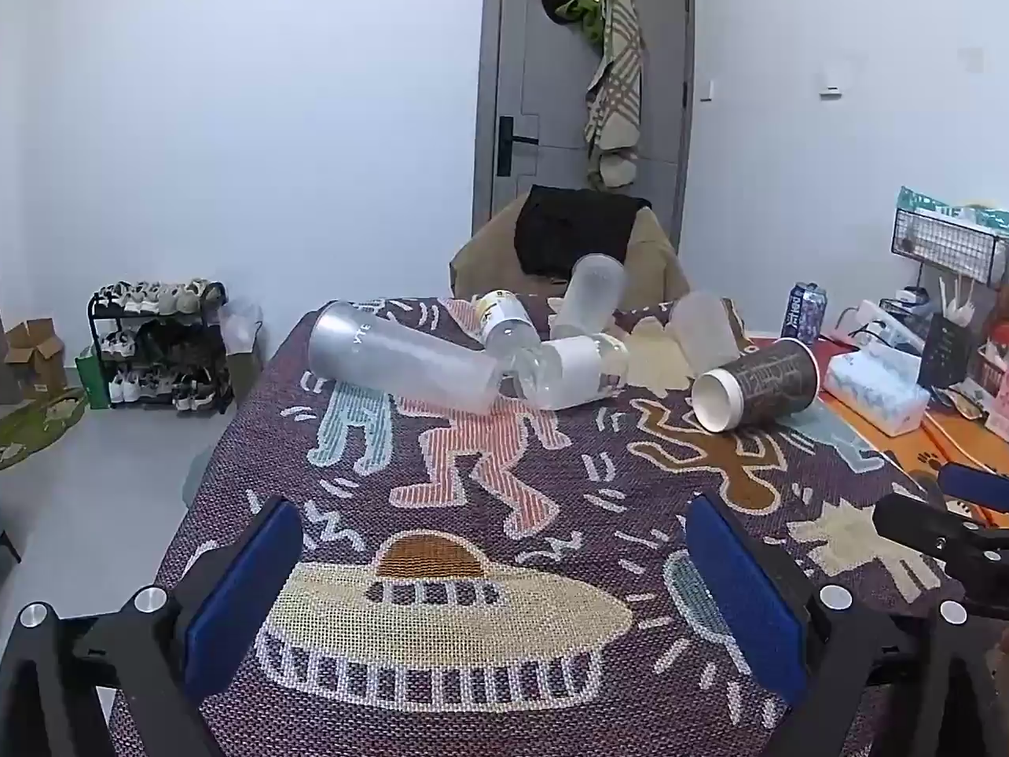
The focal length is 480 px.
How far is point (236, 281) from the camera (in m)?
1.808
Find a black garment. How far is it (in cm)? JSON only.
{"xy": [563, 226], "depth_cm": 115.6}
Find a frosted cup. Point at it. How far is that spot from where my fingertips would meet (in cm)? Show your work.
Where the fingertips would meet: pixel (490, 488), depth ≈ 13.1 cm
Frosted cup: pixel (354, 347), depth ≈ 46.5 cm
Ahead = object depth - fingertip depth = 46.5 - 13.1 = 33.4 cm
Right of the fingertips ≈ -13.5 cm
Down from the fingertips ≈ -5.0 cm
Straight-line distance = √(ahead² + right² + down²) = √(33.4² + (-13.5)² + (-5.0)²) = 36.4 cm
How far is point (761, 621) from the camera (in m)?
0.069
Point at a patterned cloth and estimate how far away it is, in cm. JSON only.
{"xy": [493, 673], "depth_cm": 22.0}
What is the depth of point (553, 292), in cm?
120.4
